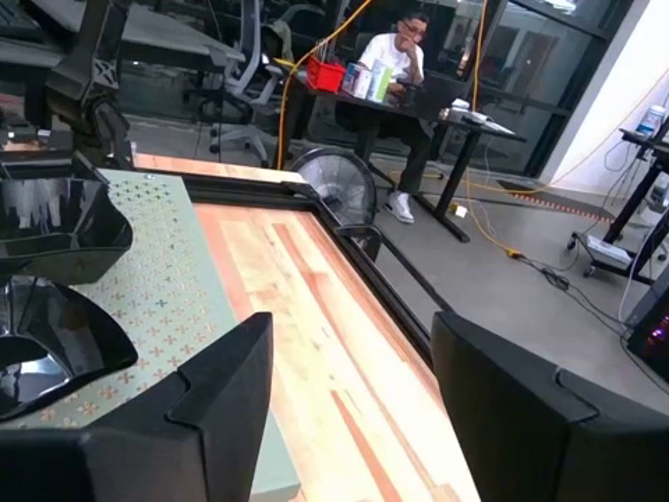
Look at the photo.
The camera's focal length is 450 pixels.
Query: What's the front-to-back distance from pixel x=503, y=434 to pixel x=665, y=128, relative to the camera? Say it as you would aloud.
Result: three hundred twelve centimetres
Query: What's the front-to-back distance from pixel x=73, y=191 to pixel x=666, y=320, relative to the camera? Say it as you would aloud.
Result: two hundred twenty-six centimetres
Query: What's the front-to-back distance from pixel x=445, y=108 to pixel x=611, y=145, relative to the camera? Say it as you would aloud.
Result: two hundred thirty-seven centimetres
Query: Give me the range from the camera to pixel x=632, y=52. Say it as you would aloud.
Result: five hundred eight centimetres
